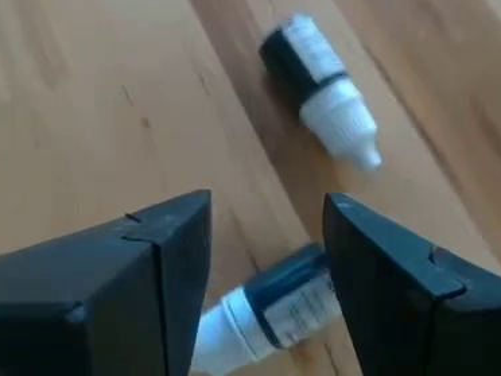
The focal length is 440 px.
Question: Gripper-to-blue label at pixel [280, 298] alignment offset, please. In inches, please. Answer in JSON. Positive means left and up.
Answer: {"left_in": -0.1, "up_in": -0.9}

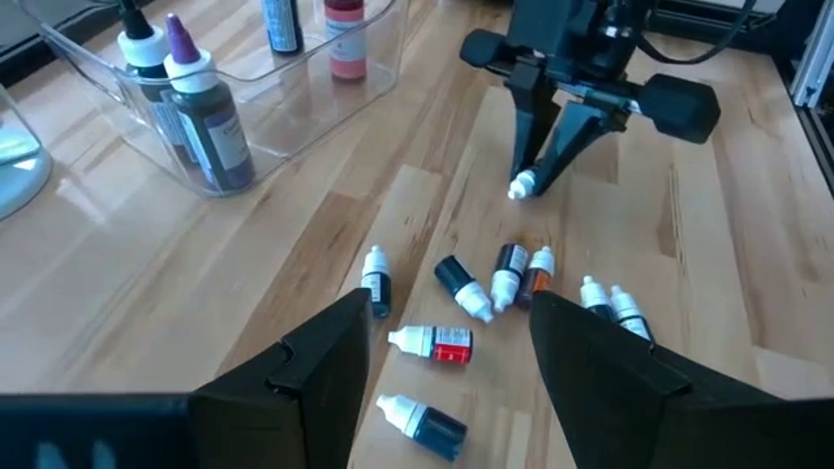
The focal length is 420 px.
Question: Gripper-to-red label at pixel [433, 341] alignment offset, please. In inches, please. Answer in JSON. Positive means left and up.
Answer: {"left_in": 0.1, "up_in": -3.3}

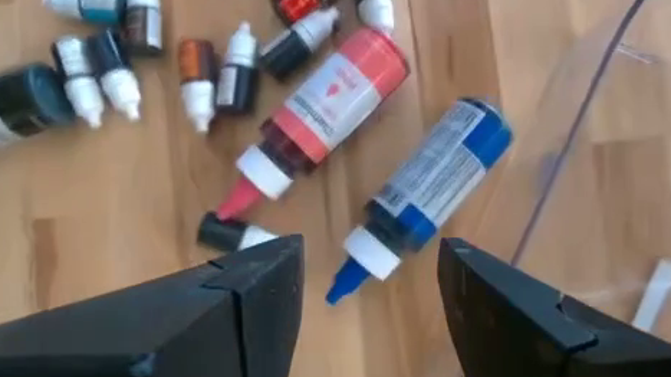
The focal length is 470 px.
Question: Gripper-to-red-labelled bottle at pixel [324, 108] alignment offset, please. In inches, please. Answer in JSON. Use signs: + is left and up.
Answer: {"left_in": 0.6, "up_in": 0.3}

